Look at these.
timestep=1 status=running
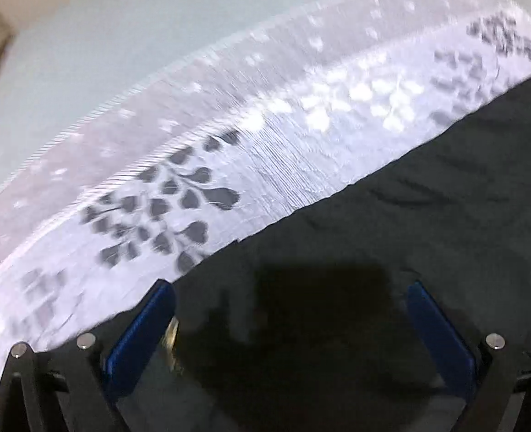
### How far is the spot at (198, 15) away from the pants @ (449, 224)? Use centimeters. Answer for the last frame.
Around 47.8 centimeters

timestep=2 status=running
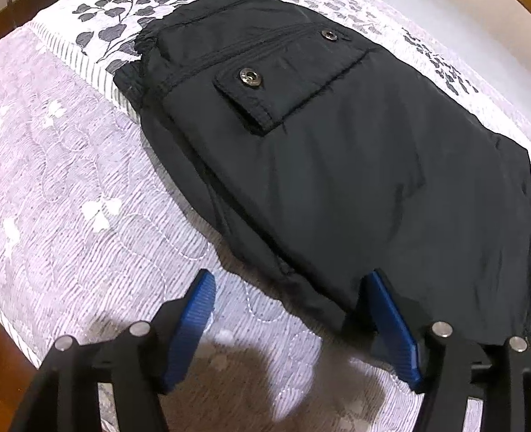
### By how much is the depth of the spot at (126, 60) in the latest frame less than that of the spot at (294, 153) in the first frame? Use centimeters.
9.1 centimeters

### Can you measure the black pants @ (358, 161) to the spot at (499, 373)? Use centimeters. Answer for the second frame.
Around 11.1 centimeters

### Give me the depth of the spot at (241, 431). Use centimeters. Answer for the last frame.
Around 10.1 centimeters

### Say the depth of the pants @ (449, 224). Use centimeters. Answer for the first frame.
Around 19.3 centimeters

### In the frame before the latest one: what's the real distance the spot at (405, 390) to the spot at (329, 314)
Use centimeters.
Around 8.5 centimeters

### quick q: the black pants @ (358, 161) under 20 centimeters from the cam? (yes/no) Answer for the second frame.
Yes

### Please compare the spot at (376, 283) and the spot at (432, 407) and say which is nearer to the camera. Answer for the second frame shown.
The spot at (432, 407)

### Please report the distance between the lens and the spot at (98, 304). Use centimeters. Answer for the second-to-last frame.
Around 22.1 centimeters

